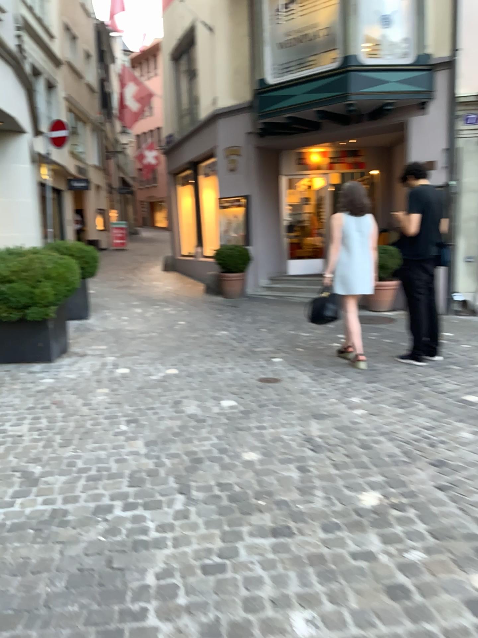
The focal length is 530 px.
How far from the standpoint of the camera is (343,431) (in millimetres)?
3441

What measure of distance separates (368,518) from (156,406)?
77.3 inches

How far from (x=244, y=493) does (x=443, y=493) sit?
0.97 meters

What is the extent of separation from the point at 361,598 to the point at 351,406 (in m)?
2.12

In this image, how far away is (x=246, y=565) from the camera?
2055 mm

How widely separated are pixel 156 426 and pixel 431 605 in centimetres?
210

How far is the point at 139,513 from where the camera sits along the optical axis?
2453 millimetres

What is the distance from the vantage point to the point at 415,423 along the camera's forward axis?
3.55 metres

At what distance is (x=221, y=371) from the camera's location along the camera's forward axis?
4902mm

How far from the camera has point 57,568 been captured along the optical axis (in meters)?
2.06

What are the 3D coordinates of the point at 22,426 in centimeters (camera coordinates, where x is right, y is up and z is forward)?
(-143, -75, 353)

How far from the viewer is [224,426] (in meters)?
3.55

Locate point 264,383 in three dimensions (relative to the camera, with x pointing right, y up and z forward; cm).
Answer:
(22, -61, 452)

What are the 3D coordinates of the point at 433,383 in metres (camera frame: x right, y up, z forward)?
(1.64, -0.60, 4.49)

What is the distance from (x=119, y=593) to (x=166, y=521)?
0.50m

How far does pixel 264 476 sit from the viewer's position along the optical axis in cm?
282

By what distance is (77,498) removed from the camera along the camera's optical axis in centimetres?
260
